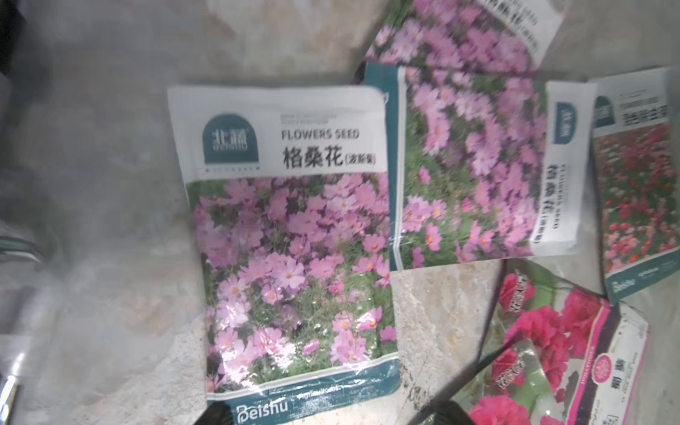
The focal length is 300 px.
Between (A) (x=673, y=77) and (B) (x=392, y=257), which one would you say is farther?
(A) (x=673, y=77)

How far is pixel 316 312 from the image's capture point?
0.173 metres

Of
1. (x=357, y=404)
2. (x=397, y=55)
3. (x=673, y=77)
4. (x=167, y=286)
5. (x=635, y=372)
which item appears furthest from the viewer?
(x=673, y=77)

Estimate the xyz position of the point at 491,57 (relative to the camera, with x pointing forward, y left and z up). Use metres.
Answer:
(0.227, -0.106, 0.101)

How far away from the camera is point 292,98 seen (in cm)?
17.3

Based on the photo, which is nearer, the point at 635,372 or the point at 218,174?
the point at 218,174

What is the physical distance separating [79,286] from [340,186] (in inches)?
5.43

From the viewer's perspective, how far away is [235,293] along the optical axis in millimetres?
157

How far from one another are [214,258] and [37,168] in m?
0.086

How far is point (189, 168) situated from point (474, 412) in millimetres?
233

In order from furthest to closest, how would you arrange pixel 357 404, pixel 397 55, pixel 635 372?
pixel 635 372
pixel 397 55
pixel 357 404

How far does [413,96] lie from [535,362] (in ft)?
0.656

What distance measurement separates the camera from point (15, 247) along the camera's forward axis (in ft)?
0.385

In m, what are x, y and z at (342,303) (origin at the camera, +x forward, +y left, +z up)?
(0.178, -0.001, -0.052)

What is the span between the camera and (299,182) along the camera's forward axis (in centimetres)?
17.4

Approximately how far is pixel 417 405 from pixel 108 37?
26.1 centimetres

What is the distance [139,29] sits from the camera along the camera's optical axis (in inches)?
6.15

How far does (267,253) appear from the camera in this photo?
6.50 inches

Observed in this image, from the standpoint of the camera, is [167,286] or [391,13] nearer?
[167,286]

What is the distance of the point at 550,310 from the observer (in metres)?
0.234

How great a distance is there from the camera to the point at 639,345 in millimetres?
266

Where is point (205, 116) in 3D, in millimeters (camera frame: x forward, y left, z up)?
(158, 69, 45)

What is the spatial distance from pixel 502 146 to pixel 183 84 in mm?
202
